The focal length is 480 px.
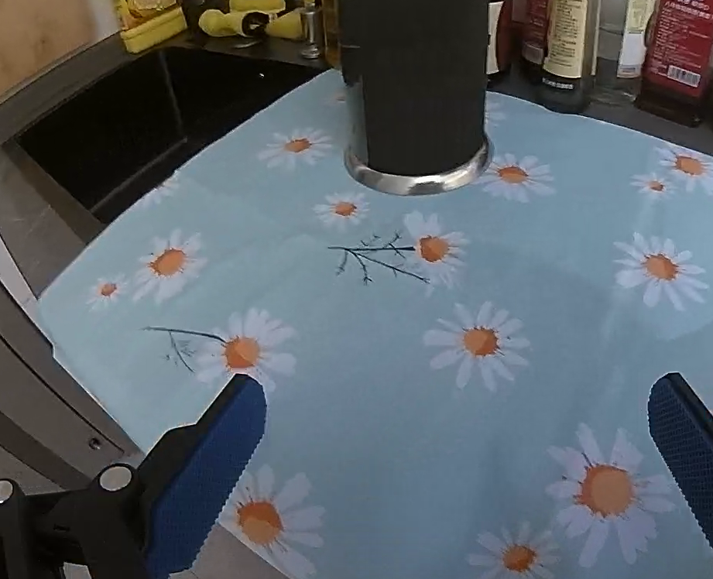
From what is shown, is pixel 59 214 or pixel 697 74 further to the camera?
pixel 59 214

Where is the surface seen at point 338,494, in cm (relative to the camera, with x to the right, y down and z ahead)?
(-1.2, 9.5, 20.9)

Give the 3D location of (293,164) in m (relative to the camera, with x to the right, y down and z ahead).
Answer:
(-0.055, -0.102, 0.385)

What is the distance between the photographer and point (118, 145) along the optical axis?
719 millimetres

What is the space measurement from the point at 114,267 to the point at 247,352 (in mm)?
148

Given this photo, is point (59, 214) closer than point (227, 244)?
No

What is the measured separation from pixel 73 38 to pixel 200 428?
0.813 meters

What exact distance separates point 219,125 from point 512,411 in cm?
67.1

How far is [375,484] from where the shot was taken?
0.209m

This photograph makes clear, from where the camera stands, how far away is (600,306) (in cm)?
25.2

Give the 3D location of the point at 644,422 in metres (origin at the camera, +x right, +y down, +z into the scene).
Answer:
(0.140, 0.071, 0.201)

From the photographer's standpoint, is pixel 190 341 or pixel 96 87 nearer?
pixel 190 341

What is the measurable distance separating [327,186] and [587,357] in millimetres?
225

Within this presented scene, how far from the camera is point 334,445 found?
8.86 inches

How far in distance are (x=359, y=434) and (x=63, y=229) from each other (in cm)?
33.8

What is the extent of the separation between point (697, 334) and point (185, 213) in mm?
371

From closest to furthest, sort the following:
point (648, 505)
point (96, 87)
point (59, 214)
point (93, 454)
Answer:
point (648, 505) → point (59, 214) → point (96, 87) → point (93, 454)

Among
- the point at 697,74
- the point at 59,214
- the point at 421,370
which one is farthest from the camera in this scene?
the point at 59,214

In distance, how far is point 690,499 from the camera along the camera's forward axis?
0.077 metres

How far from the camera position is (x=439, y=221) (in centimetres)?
31.8

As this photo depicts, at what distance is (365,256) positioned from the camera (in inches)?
11.98

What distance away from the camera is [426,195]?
0.338 meters

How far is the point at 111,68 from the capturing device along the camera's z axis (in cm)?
66.3
